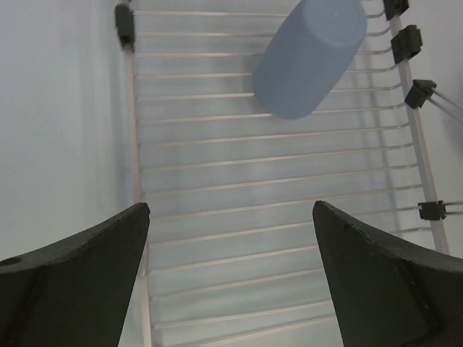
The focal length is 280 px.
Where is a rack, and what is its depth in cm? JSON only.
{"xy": [230, 176], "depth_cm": 32.7}
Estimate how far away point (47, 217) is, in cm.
28.7
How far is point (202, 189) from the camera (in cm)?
31.6
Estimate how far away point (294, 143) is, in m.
0.346
